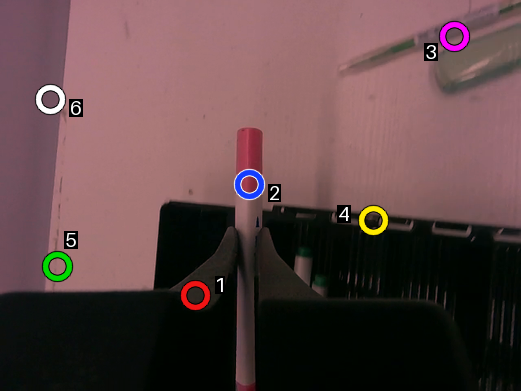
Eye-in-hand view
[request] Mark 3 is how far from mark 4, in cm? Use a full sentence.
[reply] The straight-line distance between mark 4 and mark 3 is 14.1 centimeters.
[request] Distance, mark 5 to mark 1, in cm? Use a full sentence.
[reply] In the real scene, mark 5 and mark 1 are separated by 37.5 centimeters, point to point.
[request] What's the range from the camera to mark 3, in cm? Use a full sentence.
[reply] The estimated depth of mark 3 from the camera is 21.0 centimeters.
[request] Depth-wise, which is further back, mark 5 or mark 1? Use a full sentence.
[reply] Between mark 5 and mark 1, the more distant from the lens is mark 5.
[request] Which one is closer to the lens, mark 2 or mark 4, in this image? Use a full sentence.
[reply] In the depth comparison of mark 2 and mark 4, the closer one is mark 2.
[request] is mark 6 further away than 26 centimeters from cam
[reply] yes
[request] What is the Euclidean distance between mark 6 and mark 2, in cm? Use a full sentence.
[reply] The distance separating mark 6 and mark 2 is roughly 38.7 centimeters.
